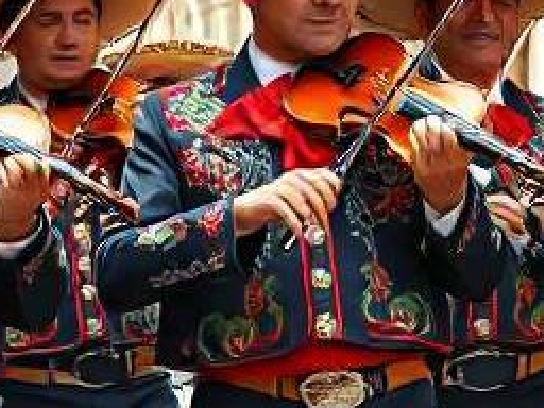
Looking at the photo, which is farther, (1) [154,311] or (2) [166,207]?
(1) [154,311]

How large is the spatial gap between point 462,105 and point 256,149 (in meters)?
0.43

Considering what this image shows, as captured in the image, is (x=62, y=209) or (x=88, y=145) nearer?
(x=62, y=209)

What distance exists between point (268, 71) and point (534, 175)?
0.64 meters

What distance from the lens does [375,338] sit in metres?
4.75

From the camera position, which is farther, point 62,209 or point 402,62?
point 62,209

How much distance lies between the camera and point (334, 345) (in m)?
4.74

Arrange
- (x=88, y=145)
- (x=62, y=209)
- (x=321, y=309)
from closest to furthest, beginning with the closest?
(x=321, y=309)
(x=62, y=209)
(x=88, y=145)

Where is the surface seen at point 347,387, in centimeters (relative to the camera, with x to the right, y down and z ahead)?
(15, 36, 475)

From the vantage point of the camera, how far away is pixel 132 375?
6.44 m

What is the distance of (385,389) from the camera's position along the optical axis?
15.8 ft

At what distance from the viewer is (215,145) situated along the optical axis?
4.86 meters

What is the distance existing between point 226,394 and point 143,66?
15.8ft

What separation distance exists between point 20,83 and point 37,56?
13 cm

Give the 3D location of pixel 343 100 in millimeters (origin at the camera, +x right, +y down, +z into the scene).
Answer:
(142, -205, 4776)

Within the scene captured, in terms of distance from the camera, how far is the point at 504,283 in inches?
233

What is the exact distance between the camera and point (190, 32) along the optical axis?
132ft

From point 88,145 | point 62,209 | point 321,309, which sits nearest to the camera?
point 321,309

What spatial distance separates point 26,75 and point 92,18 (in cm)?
27

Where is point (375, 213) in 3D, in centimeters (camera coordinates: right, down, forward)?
(21, 2, 486)

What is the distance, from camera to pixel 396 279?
484cm

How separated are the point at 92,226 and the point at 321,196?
2310 millimetres

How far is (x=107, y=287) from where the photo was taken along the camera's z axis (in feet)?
15.5
